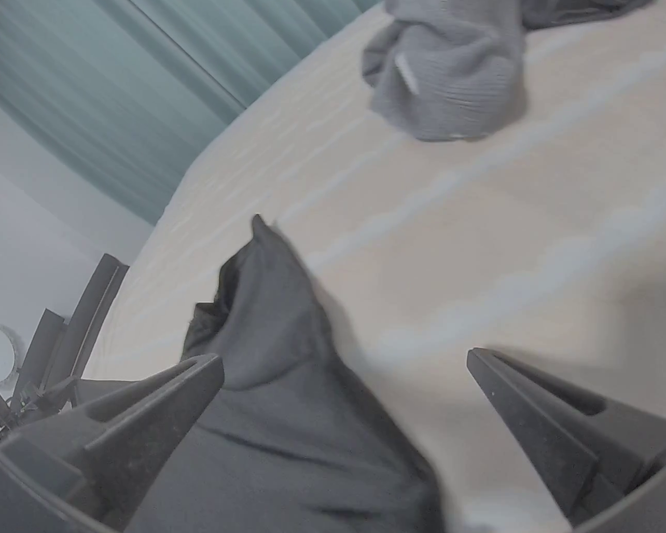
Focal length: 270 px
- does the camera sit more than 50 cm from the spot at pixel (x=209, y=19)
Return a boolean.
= true
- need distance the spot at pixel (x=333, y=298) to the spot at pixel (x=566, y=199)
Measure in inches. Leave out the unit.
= 5.5
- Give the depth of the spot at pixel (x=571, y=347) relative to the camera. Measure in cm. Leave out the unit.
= 7.9
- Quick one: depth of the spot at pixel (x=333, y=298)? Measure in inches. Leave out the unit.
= 6.7
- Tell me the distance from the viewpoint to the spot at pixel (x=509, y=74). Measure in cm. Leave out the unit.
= 11.6
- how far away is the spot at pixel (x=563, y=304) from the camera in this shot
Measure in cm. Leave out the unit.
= 8.7
